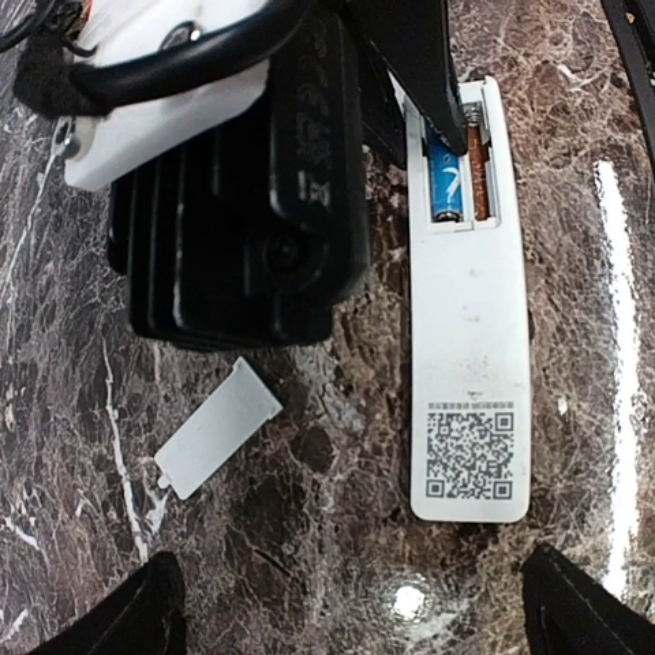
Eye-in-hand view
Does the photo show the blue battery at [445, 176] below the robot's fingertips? No.
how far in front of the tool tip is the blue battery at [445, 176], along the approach Estimated 9.1 centimeters.
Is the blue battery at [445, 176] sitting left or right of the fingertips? Right.
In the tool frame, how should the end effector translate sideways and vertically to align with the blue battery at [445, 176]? Go 3.0 centimeters to the right and 7.3 centimeters up.
